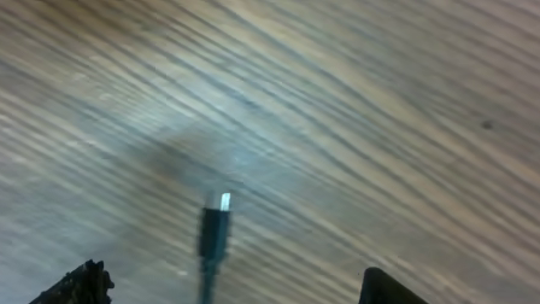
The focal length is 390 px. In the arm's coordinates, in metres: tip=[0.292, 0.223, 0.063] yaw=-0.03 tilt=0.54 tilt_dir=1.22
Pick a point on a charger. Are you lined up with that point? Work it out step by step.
Charger: pixel (209, 247)
Where the gripper would land: (208, 239)
Offset right in the picture ≈ 0.000 m
Offset up in the picture ≈ -0.004 m
Picture right, in the arm's axes = (cos(yaw), sin(yaw)) = (cos(-0.03), sin(-0.03)) = (1.000, -0.030)
Picture up, in the arm's axes = (-sin(yaw), cos(yaw)) = (0.030, 1.000)
Move = offset right * picture right + offset up * picture up = 0.000 * (1.000, -0.030) + (-0.004) * (0.030, 1.000) = (0.000, -0.004) m
Goal = tip + move = (0.292, 0.223) + (0.000, -0.004) = (0.292, 0.219) m
Distance to move = sqrt(0.000^2 + (-0.004)^2) = 0.004 m
Lined up (within 0.02 m)? 0.004 < 0.02, so yes
